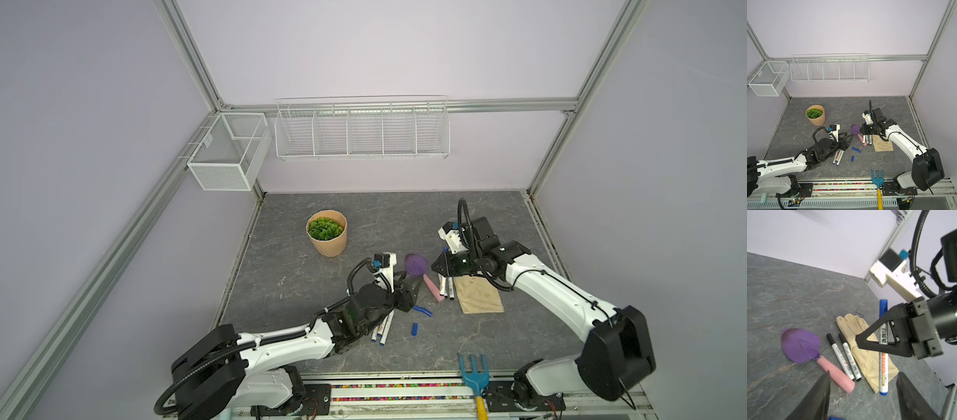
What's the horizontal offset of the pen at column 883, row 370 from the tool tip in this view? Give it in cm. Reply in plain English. From here, 3.3cm right.
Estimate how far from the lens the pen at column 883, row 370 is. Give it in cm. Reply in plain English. It's roughly 16.7cm from the lens.
